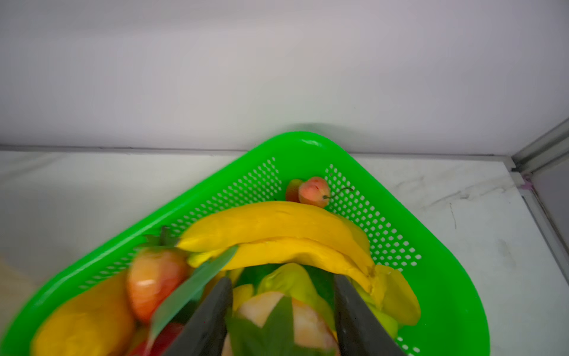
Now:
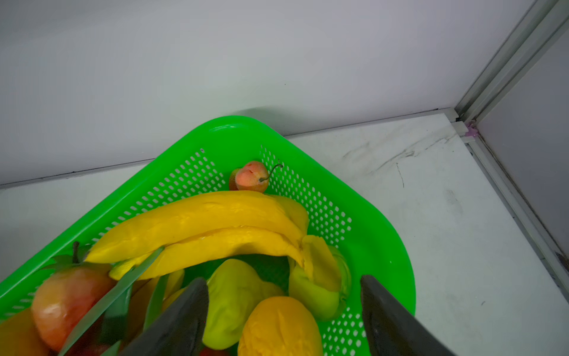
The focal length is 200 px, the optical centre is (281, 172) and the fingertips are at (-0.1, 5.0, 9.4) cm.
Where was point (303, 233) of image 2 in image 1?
[369, 259]
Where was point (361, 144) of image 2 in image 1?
[416, 176]
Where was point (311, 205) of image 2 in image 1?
[371, 231]
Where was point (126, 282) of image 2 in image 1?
[209, 271]
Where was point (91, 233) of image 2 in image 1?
[171, 218]
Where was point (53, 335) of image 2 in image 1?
[144, 307]
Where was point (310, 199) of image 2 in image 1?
[373, 226]
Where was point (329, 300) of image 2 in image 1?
[391, 328]
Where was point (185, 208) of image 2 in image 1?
[260, 213]
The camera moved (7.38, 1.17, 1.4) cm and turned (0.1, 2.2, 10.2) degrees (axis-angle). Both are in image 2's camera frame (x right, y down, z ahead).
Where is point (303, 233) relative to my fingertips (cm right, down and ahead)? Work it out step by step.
Same point in image 1: (369, 259)
Lens distortion: small
Corrected for the turn = (369, 259) rotated by (-0.1, -2.2, -10.2) degrees = (374, 242)
Disparity in x = 374 - 303 = 71 px
Pixels from centre = 374 - 281 = 93 px
Depth = (focal length * move right - pixels from centre * move ahead) / disparity = (200 * 7.38 - 93 * 1.4) / 71 = (1476 - 130.2) / 71 = 1345.8 / 71 = 19.0 cm
Right of the camera ≈ 2.1 cm
Down from the camera ≈ 5.5 cm
Offset = (right, down, depth) - fingertips = (2.1, 5.5, 19.0) - (-0.1, 5.0, 9.4) = (2.2, 0.5, 9.6) cm
If I closed now, would that point be between the fingertips? no
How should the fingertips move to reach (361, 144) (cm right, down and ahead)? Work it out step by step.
Same point in image 1: (416, 176)
Lens distortion: small
Corrected for the turn = (416, 176) rotated by (-0.1, -2.2, -10.2) degrees = (404, 154)
Disparity in x = 404 - 361 = 43 px
Pixels from centre = 404 - 281 = 123 px
Depth = (focal length * move right - pixels from centre * move ahead) / disparity = (200 * 7.38 - 123 * 1.4) / 43 = (1476 - 172.2) / 43 = 1303.8 / 43 = 30.3 cm
Right of the camera ≈ 12.3 cm
Down from the camera ≈ -4.0 cm
Offset = (right, down, depth) - fingertips = (12.3, -4.0, 30.3) - (-0.1, 5.0, 9.4) = (12.4, -9.0, 20.9) cm
If I closed now, would that point be between the fingertips? no
